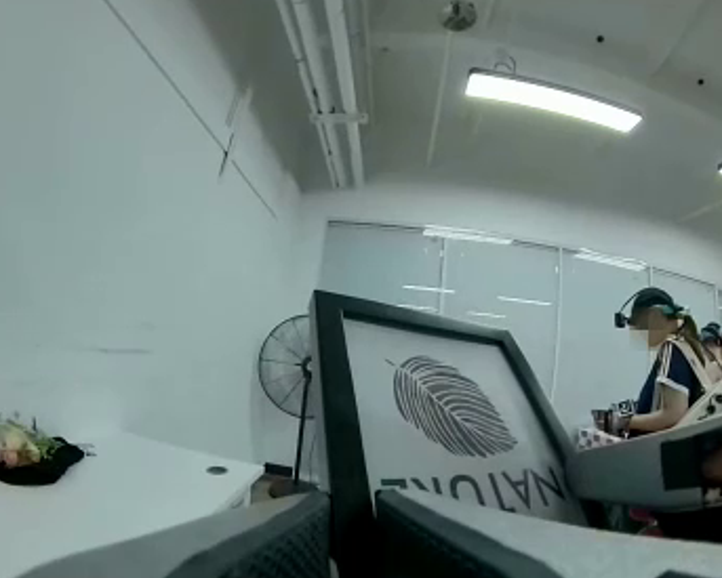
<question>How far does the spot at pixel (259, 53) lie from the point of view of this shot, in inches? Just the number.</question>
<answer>72.4</answer>
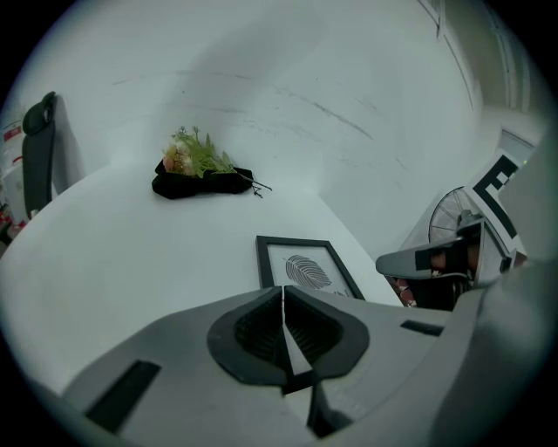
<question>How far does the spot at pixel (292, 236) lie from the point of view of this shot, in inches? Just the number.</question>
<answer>10.9</answer>
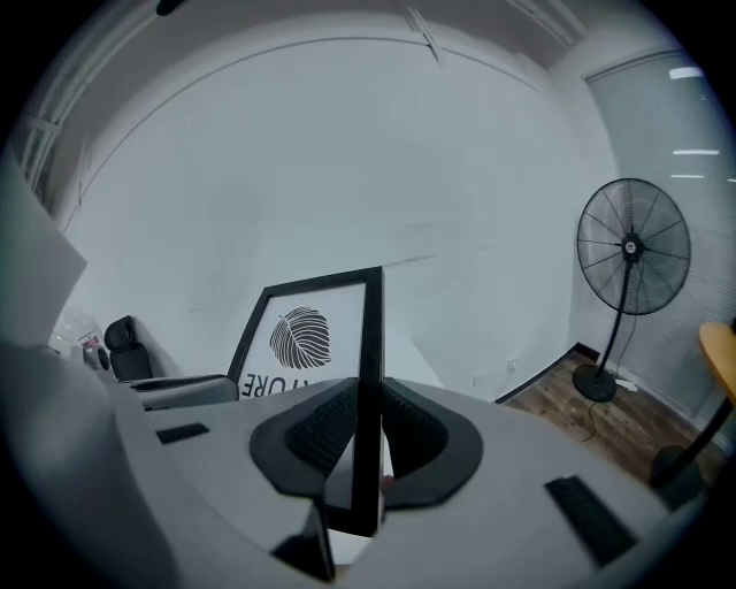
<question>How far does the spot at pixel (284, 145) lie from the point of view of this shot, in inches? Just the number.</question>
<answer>17.7</answer>
